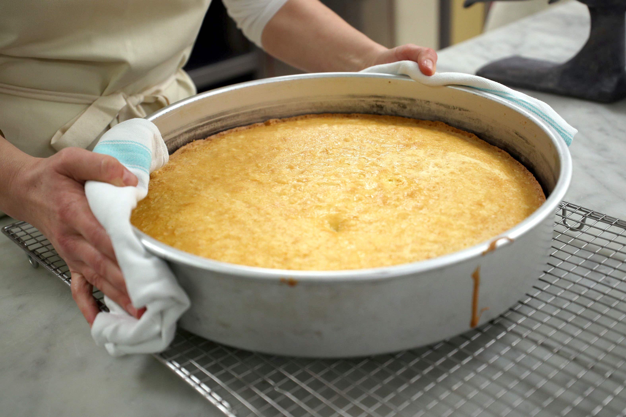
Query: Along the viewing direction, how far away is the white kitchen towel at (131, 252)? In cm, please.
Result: 57.6 cm.
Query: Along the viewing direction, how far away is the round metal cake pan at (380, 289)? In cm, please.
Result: 54.2 cm.
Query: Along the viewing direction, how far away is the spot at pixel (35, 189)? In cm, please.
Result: 66.5 cm.
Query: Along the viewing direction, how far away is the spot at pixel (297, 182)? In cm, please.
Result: 77.6 cm.
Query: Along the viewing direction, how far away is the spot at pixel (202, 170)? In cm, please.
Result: 82.4 cm.
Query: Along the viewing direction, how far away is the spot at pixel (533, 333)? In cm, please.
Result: 62.9 cm.
